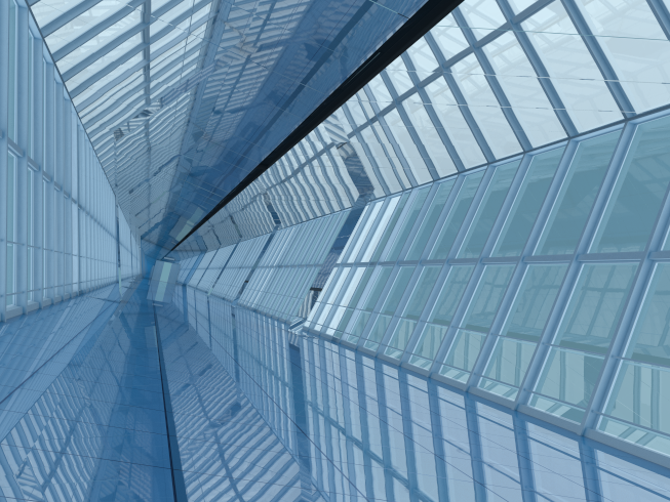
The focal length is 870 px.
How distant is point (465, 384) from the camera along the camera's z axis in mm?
15073

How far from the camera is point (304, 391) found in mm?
9925

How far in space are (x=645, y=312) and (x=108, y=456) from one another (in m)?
35.4

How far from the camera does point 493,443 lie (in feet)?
27.9

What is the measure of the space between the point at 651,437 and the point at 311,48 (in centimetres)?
3179

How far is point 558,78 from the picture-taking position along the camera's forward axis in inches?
405

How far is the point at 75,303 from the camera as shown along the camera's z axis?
19143mm

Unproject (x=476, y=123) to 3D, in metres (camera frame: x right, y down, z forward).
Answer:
(2.25, -1.99, 13.71)

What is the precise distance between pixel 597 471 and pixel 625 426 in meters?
30.4

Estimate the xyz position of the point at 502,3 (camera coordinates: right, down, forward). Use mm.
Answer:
(1437, -2091, 7186)

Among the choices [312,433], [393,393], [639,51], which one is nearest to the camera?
[312,433]

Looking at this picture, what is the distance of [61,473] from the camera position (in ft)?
14.1

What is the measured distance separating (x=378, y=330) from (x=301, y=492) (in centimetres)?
3259

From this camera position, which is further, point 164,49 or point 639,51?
point 164,49

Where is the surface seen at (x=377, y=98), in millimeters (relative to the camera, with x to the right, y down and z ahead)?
(558, -2026, 11664)

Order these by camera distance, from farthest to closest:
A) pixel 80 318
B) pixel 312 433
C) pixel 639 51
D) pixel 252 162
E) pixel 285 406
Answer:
pixel 252 162, pixel 80 318, pixel 639 51, pixel 285 406, pixel 312 433

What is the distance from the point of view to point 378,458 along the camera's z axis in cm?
639

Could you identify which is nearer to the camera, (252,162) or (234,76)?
(234,76)

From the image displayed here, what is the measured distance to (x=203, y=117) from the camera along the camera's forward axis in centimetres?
1685

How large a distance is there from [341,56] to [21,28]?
6.34 meters

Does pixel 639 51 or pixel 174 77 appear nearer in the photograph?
pixel 639 51

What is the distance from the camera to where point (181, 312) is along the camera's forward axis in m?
24.8

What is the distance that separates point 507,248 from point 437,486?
97.9ft
